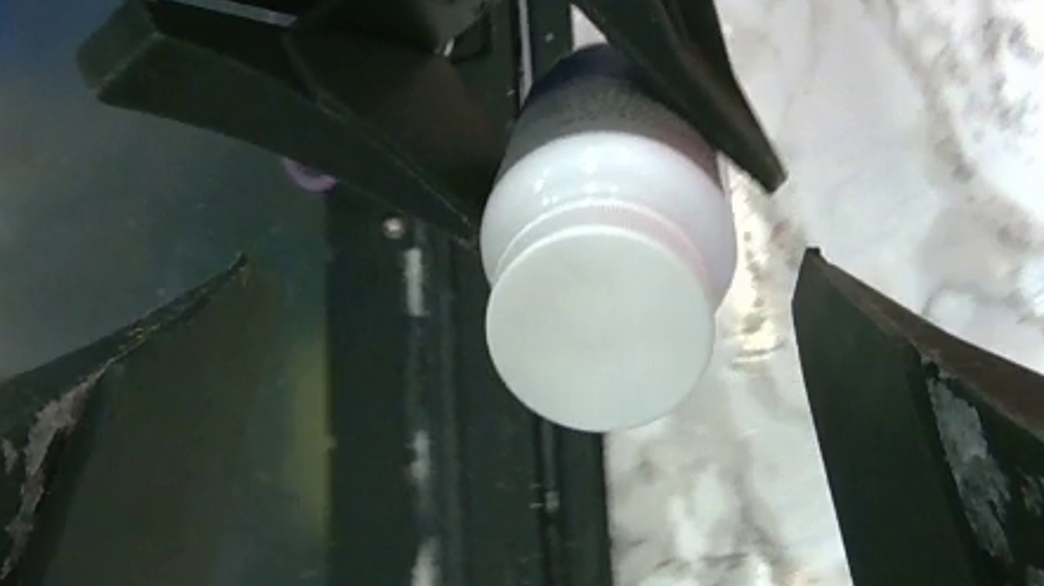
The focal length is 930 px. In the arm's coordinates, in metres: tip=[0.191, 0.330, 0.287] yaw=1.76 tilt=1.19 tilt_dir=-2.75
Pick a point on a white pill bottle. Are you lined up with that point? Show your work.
White pill bottle: pixel (605, 244)
Where the gripper would land if it went straight down: (553, 289)
Gap right in the picture ≈ 0.009 m
Gap up in the picture ≈ 0.006 m
Picture right, in the arm's axes = (cos(yaw), sin(yaw)) = (cos(1.76), sin(1.76)) = (-0.188, 0.982)
Picture up, in the arm's axes = (-sin(yaw), cos(yaw)) = (-0.982, -0.188)
Move = gap right × picture right + gap up × picture up = 0.009 × (-0.188, 0.982) + 0.006 × (-0.982, -0.188) = (-0.008, 0.008) m
New position = tip + move = (0.191, 0.330) + (-0.008, 0.008) = (0.183, 0.338) m
Length of the move = √((-0.008)² + 0.008²) = 0.011 m
Lined up (within 0.02 m)? 0.011 < 0.02, so yes
